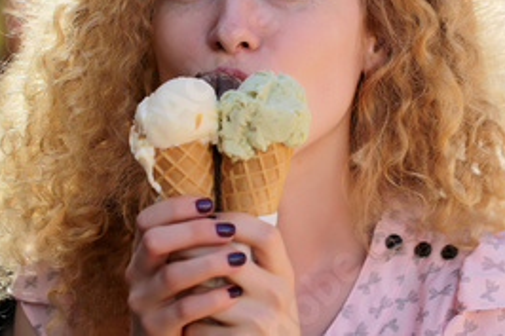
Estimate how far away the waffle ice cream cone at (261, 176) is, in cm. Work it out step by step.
Endpoints: (273, 144), (273, 217)
Physical size ≈ 11.7 cm
Size in pixels = 217 - 144 = 73 px
Focal length ≈ 1030 px
Depth = focal length · physical size / size in pixels = 1030 · 11.7 / 73 = 165.1 cm
